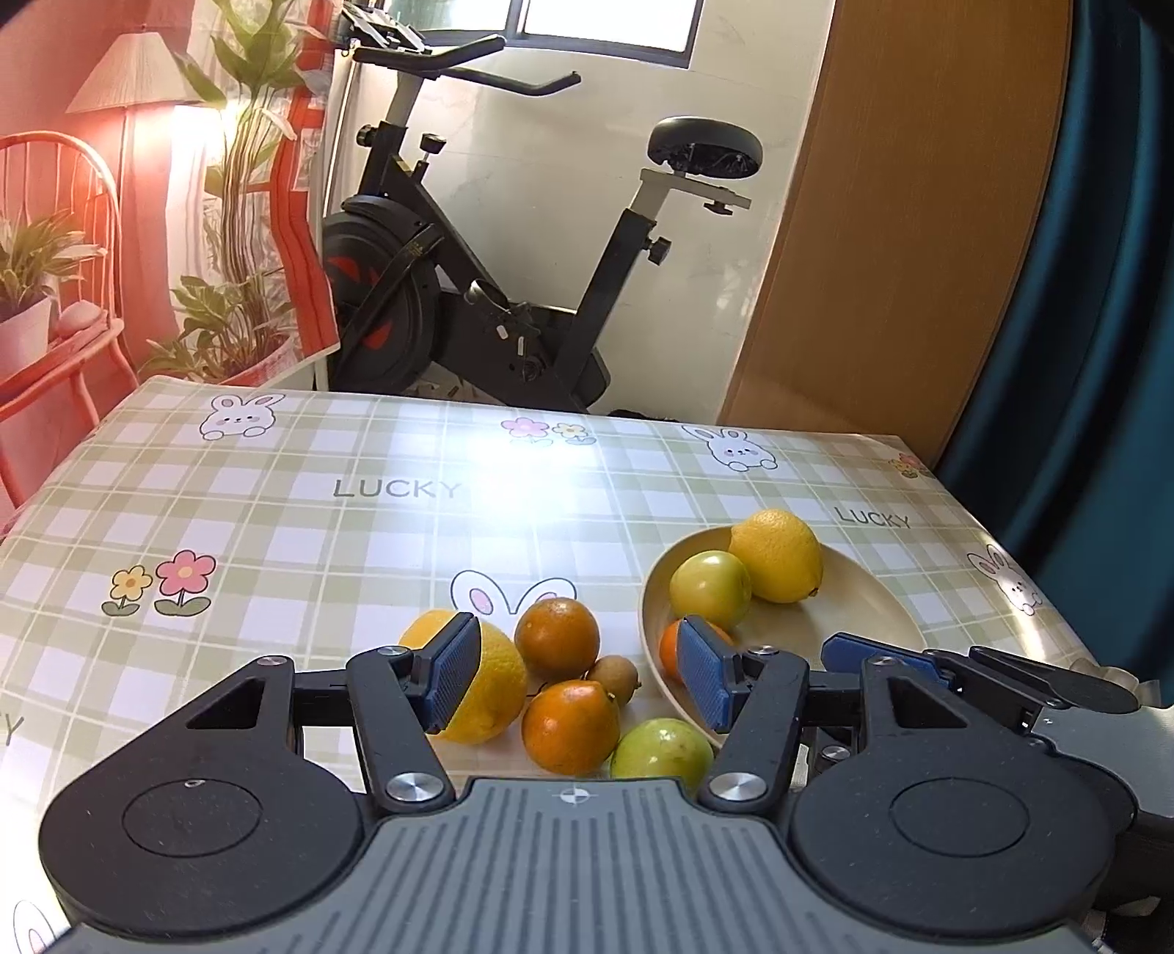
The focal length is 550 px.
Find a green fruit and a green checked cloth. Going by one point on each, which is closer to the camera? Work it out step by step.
Green fruit: at (711, 584), depth: about 28.7 cm
Green checked cloth: at (295, 525), depth: about 32.2 cm
Depths: 28.7 < 32.2
Closer: green fruit
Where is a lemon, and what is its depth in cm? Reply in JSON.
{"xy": [780, 551], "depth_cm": 30.9}
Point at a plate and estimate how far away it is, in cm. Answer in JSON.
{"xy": [853, 601], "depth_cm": 33.5}
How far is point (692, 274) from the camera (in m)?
1.282
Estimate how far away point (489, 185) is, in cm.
120.8
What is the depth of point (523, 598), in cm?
31.3
